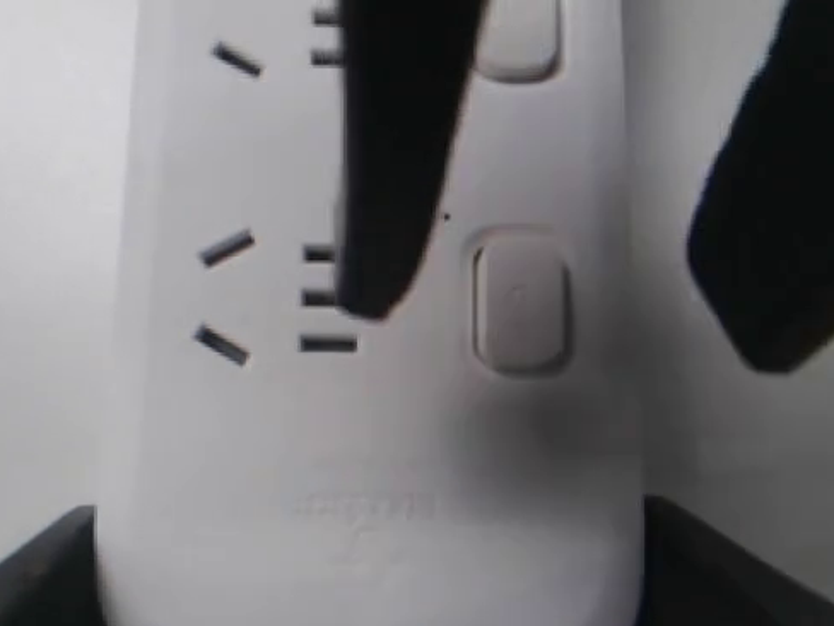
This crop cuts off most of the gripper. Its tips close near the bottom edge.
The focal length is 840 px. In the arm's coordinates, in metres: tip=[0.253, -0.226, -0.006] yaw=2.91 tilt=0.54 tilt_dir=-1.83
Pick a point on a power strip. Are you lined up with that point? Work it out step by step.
Power strip: at (363, 496)
Where the gripper would land: (371, 596)
Gap right in the image: about -0.001 m
Gap up in the image: about 0.013 m
Image right, in the arm's axes = (cos(yaw), sin(yaw)) = (cos(2.91), sin(2.91)) = (-0.973, 0.230)
Image up, in the arm's axes = (-sin(yaw), cos(yaw)) = (-0.230, -0.973)
Move = gap right * image right + gap up * image up = -0.001 * (-0.973, 0.230) + 0.013 * (-0.230, -0.973) = (-0.002, -0.013) m
Goal = tip + move = (0.253, -0.226) + (-0.002, -0.013) = (0.251, -0.239) m
Distance to move = sqrt((-0.002)^2 + (-0.013)^2) = 0.013 m
Lined up (within 0.02 m)? 0.013 < 0.02, so yes
